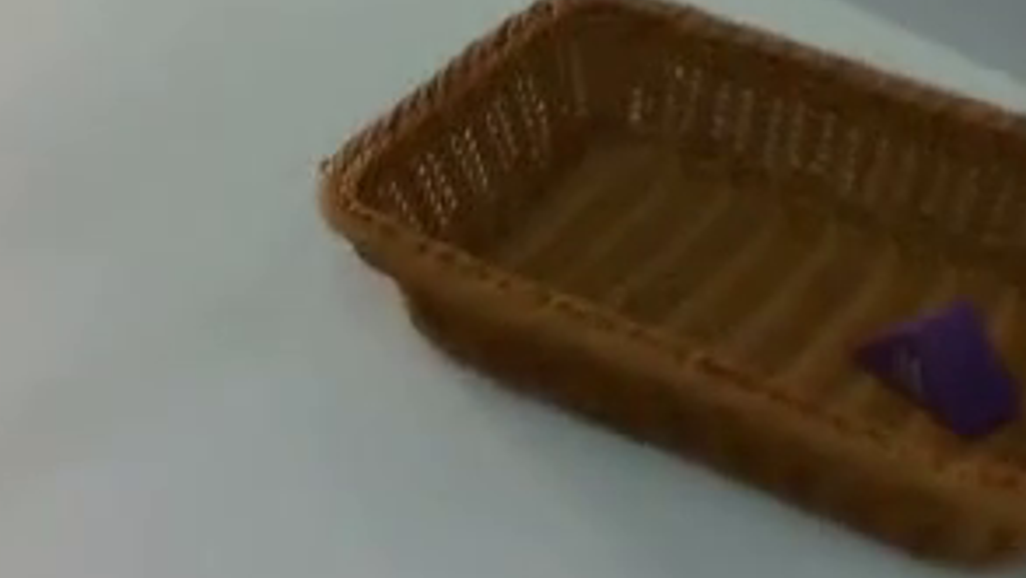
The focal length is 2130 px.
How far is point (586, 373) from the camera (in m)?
0.718
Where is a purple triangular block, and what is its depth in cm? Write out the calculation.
Position in the image: (940, 362)
Edges: (911, 321), (973, 435)
Apparent span = √((973 - 911)² + (435 - 321)²) = 130 px
True span ≈ 4.4 cm
Depth = focal length · true span / apparent span = 2130 · 4.4 / 130 = 72.1 cm
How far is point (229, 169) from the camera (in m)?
0.878
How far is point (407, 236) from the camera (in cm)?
73.2
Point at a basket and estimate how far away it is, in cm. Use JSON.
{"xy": [653, 208], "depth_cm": 84.6}
